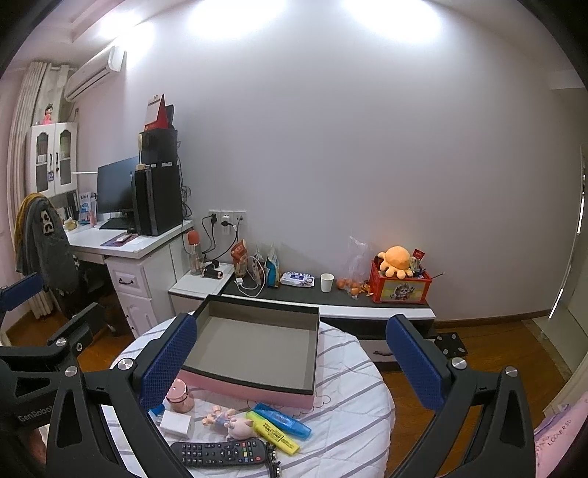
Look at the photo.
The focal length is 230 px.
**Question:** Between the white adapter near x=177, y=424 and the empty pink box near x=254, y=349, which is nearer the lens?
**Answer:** the white adapter

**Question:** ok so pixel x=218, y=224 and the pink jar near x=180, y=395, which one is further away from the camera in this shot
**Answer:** pixel x=218, y=224

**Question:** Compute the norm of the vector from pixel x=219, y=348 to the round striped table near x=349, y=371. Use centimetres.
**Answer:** roughly 27.7 cm

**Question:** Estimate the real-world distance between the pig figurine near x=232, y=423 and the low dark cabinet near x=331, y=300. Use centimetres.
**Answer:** roughly 95.8 cm

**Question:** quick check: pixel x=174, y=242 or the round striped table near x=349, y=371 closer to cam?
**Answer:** the round striped table near x=349, y=371

